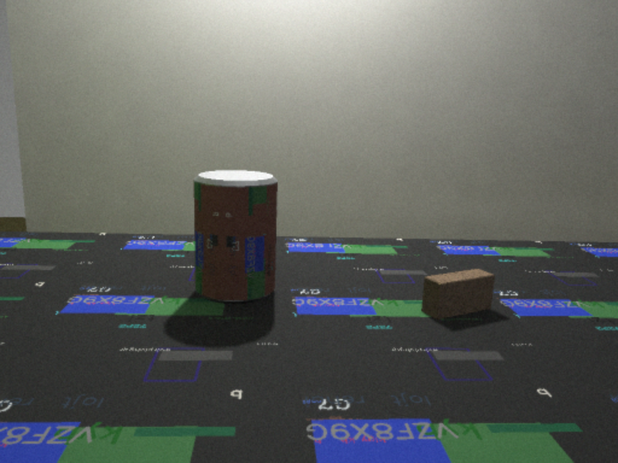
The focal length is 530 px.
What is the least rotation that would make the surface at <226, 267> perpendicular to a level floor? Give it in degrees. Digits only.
0
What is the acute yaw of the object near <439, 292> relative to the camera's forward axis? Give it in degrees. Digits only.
61
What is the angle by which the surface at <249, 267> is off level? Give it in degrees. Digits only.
90
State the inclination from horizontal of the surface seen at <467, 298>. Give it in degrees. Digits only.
90
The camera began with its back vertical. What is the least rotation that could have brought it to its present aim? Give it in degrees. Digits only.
14
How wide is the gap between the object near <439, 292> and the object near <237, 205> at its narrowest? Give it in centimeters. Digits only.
13
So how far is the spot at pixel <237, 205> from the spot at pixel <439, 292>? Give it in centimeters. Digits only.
18
